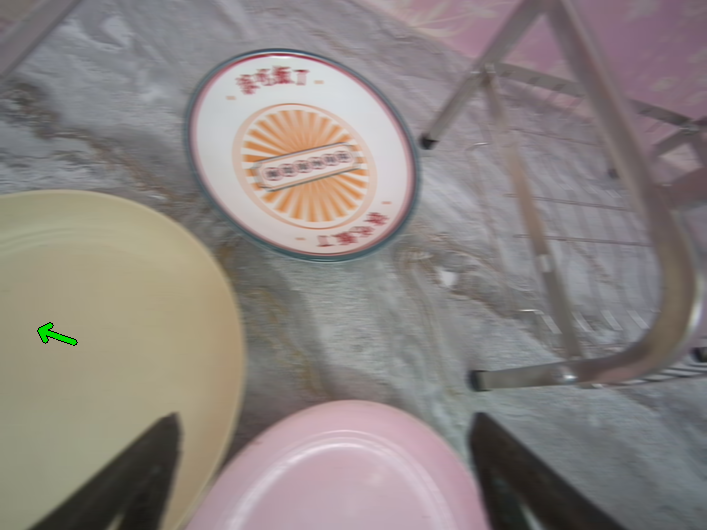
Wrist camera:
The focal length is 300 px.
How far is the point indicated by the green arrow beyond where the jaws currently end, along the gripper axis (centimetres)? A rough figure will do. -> 7 cm
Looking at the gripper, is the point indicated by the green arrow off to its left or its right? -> left
